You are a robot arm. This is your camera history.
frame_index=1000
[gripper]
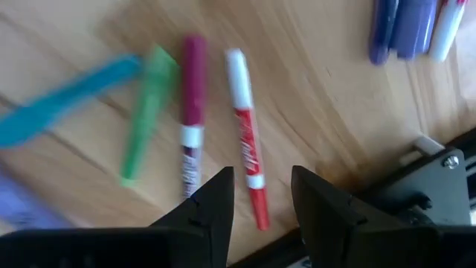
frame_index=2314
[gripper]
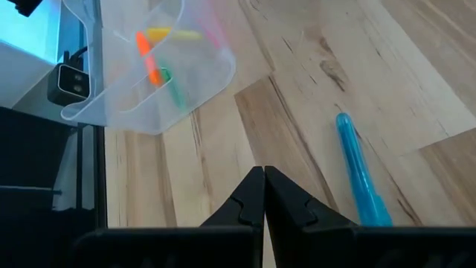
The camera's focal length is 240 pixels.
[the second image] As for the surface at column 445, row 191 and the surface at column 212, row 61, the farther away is the surface at column 212, row 61.
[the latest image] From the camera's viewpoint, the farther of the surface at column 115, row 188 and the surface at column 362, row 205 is the surface at column 115, row 188.
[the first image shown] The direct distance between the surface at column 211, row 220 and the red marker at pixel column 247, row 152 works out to 3.8 inches.
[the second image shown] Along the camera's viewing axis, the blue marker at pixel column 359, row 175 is 5.9 inches out.
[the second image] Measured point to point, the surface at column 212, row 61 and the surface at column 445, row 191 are 7.6 inches apart.
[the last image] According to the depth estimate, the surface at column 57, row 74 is 11.5 inches from the camera.
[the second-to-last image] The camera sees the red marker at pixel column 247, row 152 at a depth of 6.2 inches.
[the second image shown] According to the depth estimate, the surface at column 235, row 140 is 8.2 inches from the camera.
